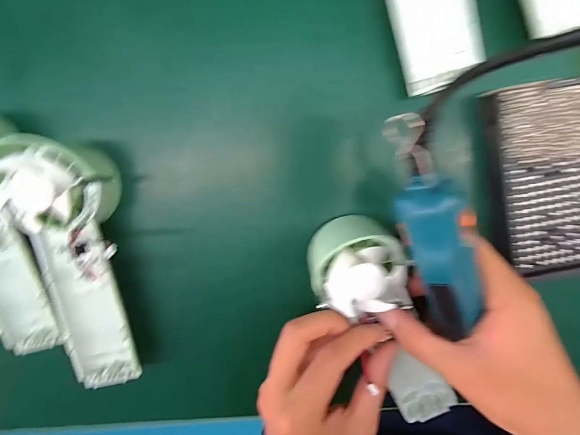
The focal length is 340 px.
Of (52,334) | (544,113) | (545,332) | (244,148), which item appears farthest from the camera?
(244,148)

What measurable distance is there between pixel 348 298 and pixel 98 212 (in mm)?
179

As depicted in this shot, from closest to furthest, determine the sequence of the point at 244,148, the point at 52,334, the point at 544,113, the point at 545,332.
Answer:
the point at 545,332
the point at 544,113
the point at 52,334
the point at 244,148

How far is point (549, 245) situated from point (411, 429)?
0.699ft

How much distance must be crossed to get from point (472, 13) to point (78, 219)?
0.285 metres

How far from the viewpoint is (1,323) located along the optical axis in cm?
25.7

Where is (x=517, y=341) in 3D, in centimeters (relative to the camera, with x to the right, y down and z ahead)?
(13.5, 7.4, 20.1)

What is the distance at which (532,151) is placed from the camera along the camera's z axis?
23.8 centimetres

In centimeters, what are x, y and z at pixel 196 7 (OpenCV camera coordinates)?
(-10.3, -23.1, 37.9)

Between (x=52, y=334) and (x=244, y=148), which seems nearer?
(x=52, y=334)

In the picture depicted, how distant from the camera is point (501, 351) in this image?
0.664 feet

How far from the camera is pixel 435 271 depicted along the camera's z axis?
0.630ft

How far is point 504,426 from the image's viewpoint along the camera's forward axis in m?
0.203

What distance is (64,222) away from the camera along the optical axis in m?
0.237

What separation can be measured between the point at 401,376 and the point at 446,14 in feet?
0.882

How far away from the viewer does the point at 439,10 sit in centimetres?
21.0

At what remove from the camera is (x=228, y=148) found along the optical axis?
0.435m

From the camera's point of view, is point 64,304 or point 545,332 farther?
point 64,304

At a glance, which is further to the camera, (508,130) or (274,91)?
(274,91)

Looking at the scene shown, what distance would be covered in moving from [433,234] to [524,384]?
0.358 ft

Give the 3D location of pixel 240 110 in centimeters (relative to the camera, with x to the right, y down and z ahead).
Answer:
(-6.3, -13.7, 43.9)

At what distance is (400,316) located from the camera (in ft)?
0.765

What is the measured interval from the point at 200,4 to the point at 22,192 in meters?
0.282
